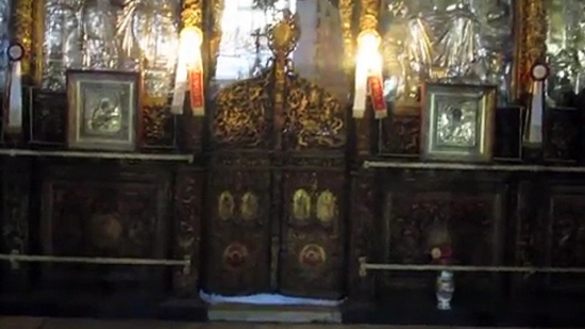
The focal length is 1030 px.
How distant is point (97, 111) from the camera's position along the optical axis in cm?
646

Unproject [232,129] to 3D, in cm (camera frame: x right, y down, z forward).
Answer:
(-38, -22, 658)

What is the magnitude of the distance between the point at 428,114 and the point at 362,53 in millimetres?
576

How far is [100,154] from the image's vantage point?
6379mm

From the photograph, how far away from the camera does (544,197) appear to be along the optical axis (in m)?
6.66

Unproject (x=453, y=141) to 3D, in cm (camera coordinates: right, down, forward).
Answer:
(102, -15, 657)

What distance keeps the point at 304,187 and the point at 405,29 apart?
3.99 feet

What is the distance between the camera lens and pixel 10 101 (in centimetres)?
626

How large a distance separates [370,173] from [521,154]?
3.22ft

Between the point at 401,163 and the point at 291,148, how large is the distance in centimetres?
71

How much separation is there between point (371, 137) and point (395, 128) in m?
0.19

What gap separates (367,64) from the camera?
21.0 feet

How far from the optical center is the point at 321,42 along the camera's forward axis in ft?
22.5

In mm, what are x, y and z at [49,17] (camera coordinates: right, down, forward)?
(-1554, -939, 6556)

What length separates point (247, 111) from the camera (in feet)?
21.6

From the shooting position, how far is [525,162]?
6557 millimetres

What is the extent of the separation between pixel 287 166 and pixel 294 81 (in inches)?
21.5

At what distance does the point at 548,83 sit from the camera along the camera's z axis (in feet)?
22.2
